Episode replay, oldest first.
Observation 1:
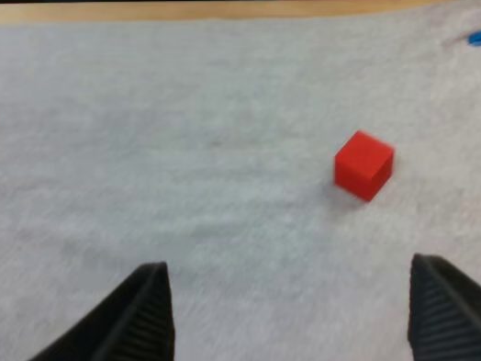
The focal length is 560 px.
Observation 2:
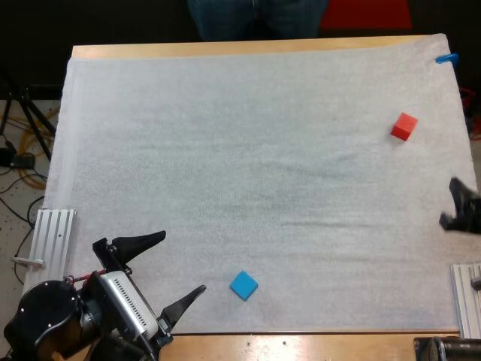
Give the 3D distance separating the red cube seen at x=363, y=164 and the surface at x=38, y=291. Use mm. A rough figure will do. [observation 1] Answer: 305 millimetres
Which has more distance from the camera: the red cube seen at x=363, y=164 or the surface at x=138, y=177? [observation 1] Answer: the surface at x=138, y=177
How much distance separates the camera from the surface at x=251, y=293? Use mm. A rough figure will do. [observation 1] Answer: 470 millimetres
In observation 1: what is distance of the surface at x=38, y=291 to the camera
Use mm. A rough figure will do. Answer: 498 millimetres
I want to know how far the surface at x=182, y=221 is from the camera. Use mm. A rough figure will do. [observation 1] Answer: 521 millimetres
